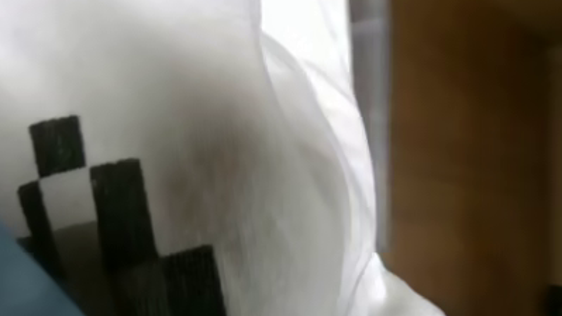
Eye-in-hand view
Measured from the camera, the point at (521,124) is 26.0 inches away.
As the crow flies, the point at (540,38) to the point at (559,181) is 9.0 inches.
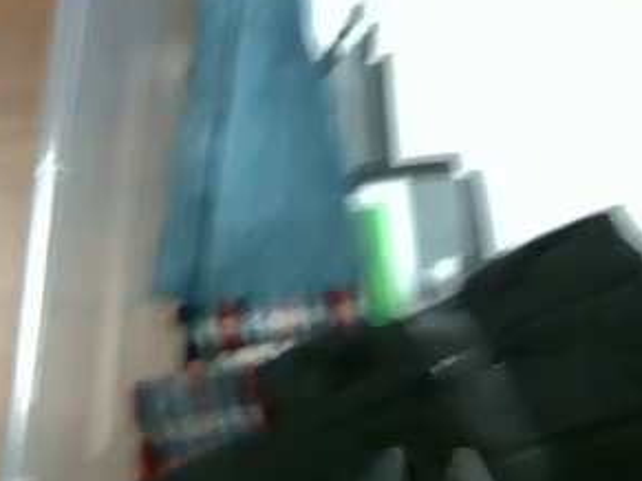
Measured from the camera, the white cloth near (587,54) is 8.7 inches away.
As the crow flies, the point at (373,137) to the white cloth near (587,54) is 3.0 inches.
